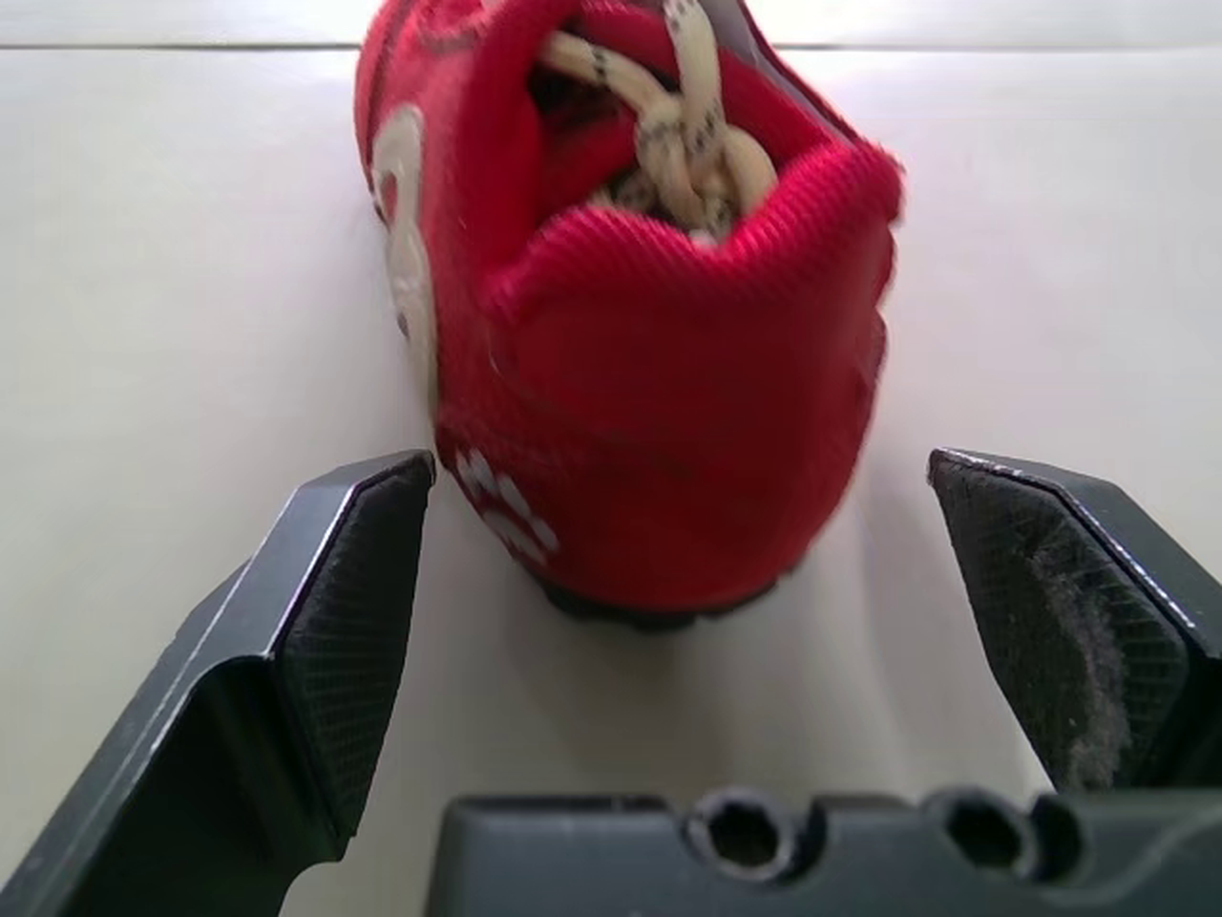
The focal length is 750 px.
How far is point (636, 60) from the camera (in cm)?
8.4
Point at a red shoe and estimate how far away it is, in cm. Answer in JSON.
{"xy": [638, 314], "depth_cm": 6.3}
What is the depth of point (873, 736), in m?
0.10
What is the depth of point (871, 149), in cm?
6.7
